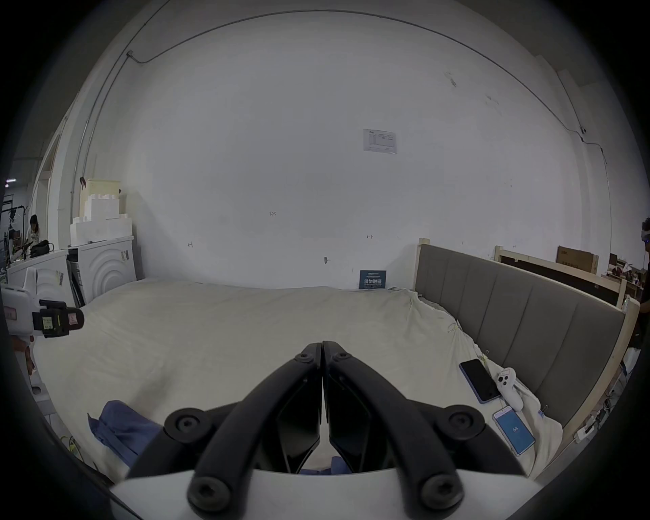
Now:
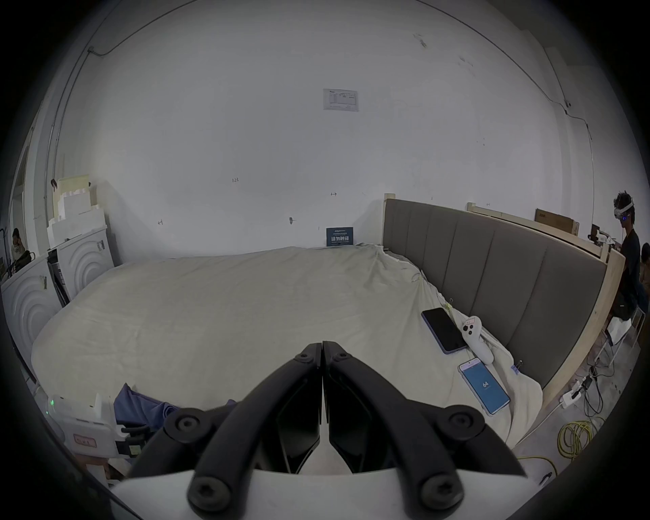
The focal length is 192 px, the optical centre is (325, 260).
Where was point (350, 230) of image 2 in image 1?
[384, 273]
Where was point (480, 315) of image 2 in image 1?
[514, 366]
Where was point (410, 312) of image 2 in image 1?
[449, 365]
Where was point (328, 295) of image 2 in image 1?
[369, 344]
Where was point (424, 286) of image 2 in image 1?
[461, 337]
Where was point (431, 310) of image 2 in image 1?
[468, 362]
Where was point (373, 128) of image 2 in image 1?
[410, 172]
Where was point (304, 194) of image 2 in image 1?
[341, 235]
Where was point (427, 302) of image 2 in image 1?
[464, 353]
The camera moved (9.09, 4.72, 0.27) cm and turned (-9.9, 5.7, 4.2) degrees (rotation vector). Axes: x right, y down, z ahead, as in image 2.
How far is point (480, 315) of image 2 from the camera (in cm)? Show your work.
In image 1: (514, 366)
Lens distortion: too large to triangulate
Depth by eye ~ 41.1 cm
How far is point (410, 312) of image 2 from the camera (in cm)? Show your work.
In image 1: (449, 365)
Lens distortion: too large to triangulate
Depth by eye ~ 52.5 cm
